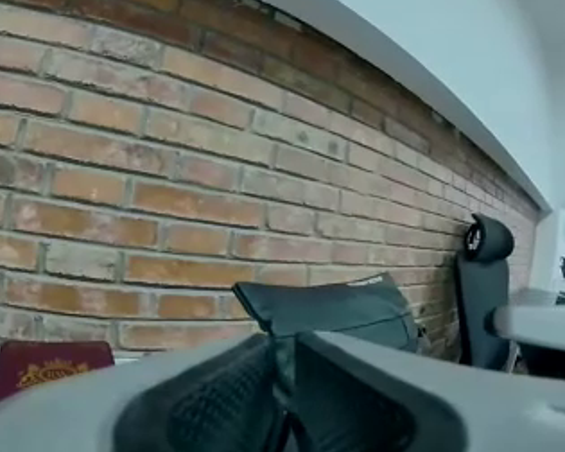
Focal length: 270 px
- Tell me the distance from the viewpoint to the spot at (332,304). In mm, please. Just the number.
= 315
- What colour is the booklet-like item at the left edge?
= It is dark red with a gold design.
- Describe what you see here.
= A gripper is in front of a brick wall, with a black chair-like object with a rolled top on the right, a dark fabric item in the middle and a dark red item with a gold emblem on the left.
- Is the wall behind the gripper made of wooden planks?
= No, it's made of bricks.
